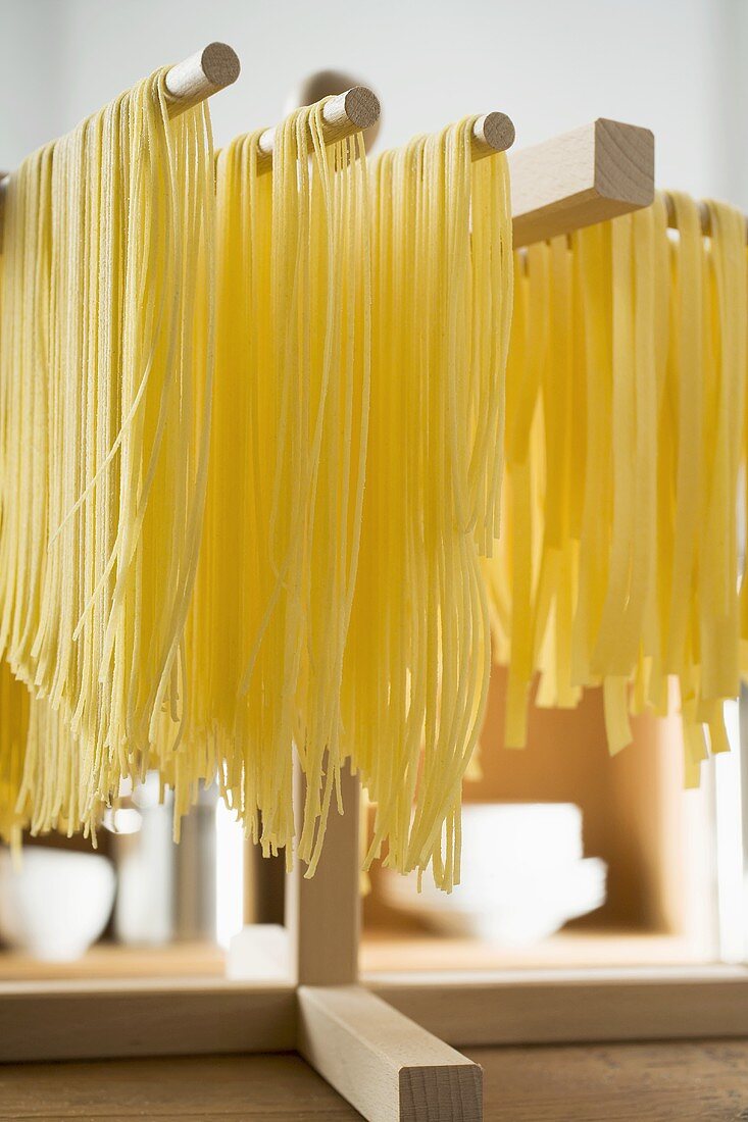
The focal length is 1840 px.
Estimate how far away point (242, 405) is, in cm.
65.2
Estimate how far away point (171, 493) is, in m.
0.617
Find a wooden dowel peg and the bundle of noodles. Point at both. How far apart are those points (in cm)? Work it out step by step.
Wooden dowel peg: pixel (334, 120), depth: about 62.1 cm
Bundle of noodles: pixel (427, 494), depth: about 64.9 cm
Gap in the image plane: about 12.9 cm
Depth gap = 64.9 - 62.1 = 2.8 cm
Straight-line distance = sqrt(gap in the image plane^2 + depth gap^2) = sqrt(12.9^2 + 2.8^2) = 13.2 cm
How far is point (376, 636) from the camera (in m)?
0.655
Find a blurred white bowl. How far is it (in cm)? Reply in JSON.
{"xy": [510, 875], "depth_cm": 102.7}
